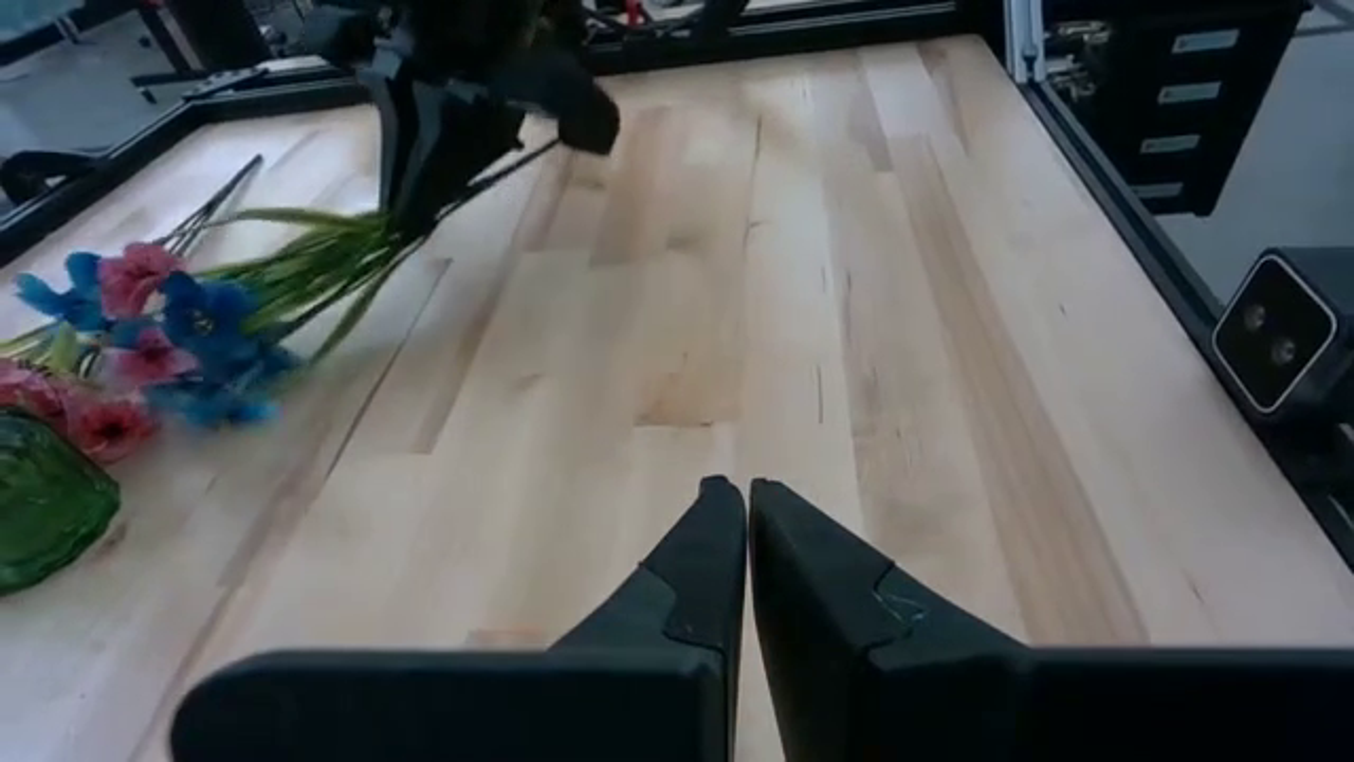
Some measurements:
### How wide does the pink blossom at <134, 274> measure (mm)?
Close to 25 millimetres.

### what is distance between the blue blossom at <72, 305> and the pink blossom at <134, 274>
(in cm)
Around 3.2 centimetres.

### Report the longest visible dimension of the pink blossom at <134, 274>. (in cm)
About 3.7 centimetres.

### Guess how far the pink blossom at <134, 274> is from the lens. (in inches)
Depth: 12.4 inches.

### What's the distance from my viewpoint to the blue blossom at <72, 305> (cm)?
Somewhere near 31.4 centimetres.

